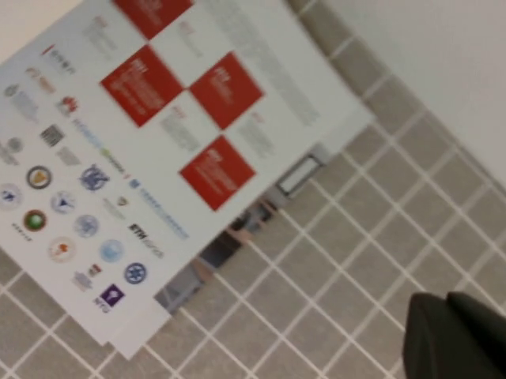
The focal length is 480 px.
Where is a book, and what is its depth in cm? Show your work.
Pixel: (158, 118)
Edges: (46, 29), (234, 218)
Size in pixels = √((234 − 46)² + (218 − 29)²) = 267 px
Physical size ≈ 20.9 cm
Depth = focal length × physical size ÷ size in pixels = 480 × 20.9 ÷ 267 = 37.6 cm
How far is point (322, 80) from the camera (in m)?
0.426
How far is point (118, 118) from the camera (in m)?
0.376
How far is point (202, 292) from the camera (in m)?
0.405
